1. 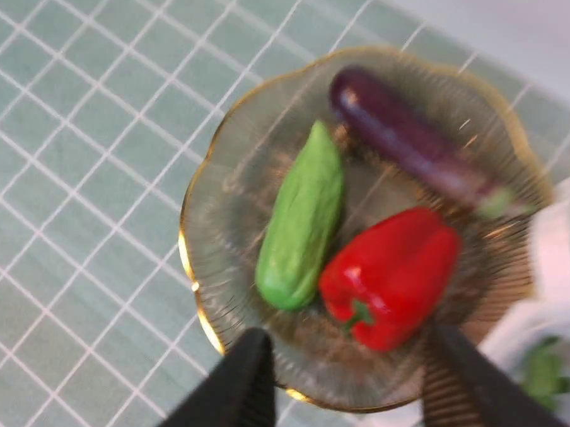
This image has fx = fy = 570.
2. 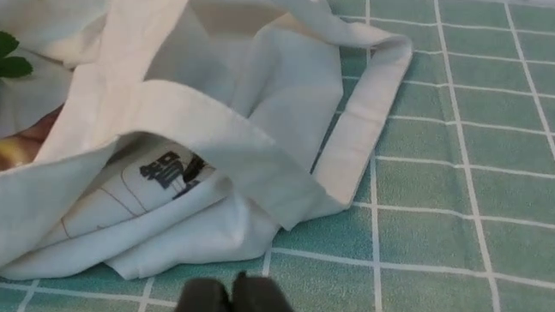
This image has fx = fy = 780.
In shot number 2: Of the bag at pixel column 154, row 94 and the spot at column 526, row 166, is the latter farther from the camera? Yes
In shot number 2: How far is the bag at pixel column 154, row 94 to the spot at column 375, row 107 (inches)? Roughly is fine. 7
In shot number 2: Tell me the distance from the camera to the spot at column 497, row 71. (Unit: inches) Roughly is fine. 20
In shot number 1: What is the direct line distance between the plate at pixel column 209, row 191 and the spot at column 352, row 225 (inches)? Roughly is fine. 4
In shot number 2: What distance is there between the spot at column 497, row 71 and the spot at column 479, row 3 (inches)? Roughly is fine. 4
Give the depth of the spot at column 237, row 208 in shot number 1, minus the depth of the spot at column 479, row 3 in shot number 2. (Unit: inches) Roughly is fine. -6
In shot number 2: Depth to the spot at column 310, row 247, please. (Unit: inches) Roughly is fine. 14
